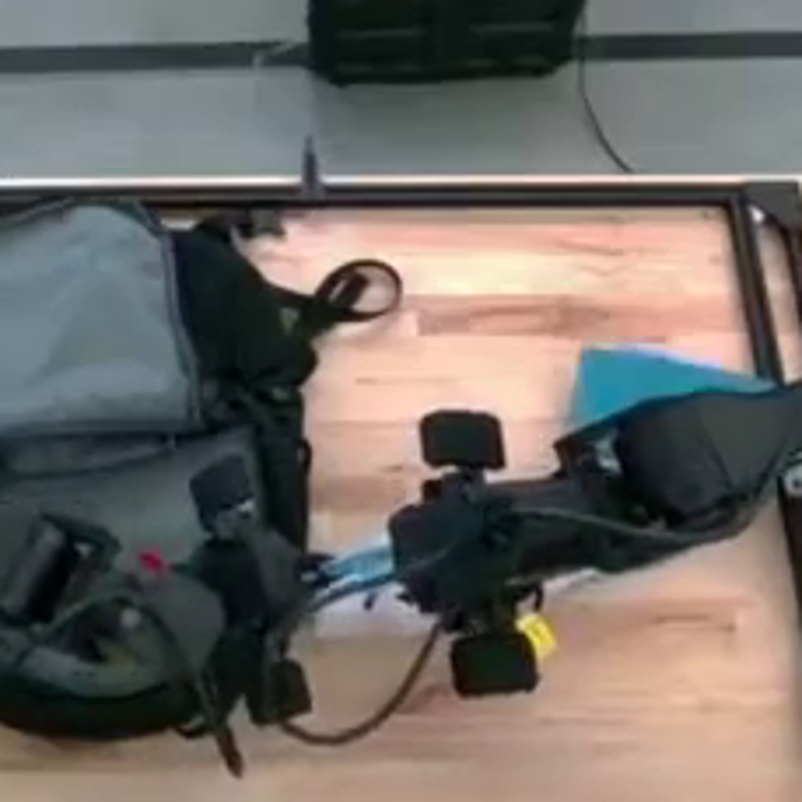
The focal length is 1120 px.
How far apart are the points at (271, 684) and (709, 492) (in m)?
0.323
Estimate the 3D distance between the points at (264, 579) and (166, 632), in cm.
7.9
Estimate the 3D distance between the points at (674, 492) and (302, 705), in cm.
29.8
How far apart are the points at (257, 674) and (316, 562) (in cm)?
9.4
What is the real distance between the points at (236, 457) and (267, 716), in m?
0.179
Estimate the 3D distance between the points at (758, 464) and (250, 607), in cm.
32.1
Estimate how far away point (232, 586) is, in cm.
73.1
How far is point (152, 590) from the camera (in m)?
0.664
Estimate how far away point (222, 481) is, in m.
0.793
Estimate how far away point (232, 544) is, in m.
0.732
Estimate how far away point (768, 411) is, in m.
0.611
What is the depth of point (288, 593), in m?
0.725
